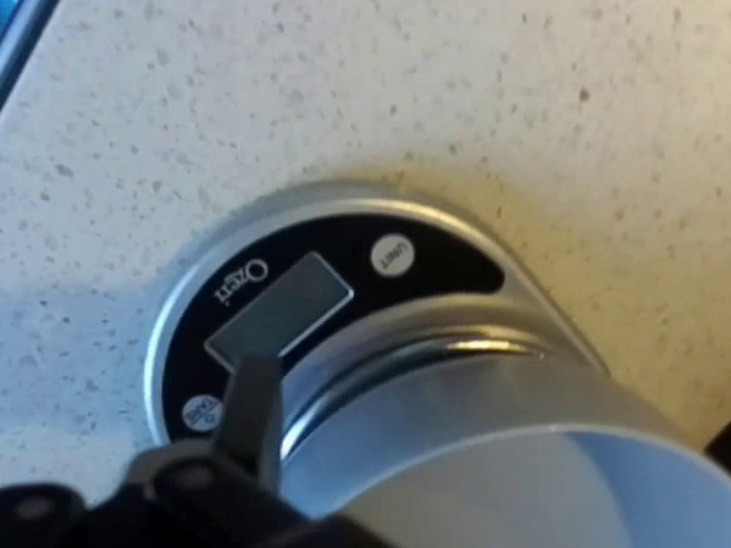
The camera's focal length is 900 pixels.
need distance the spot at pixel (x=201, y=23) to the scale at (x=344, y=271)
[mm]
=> around 95 millimetres
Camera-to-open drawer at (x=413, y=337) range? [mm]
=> not in view
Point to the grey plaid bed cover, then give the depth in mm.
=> can't see any grey plaid bed cover
